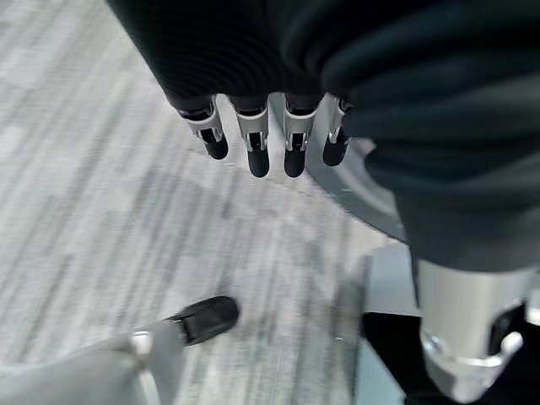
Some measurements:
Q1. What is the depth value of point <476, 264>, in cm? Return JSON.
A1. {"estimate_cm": 6.3}

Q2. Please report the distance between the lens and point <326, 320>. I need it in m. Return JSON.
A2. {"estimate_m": 0.564}

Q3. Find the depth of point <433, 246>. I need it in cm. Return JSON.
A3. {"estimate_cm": 6.7}

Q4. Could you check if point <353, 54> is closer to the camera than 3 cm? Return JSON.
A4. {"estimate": false}

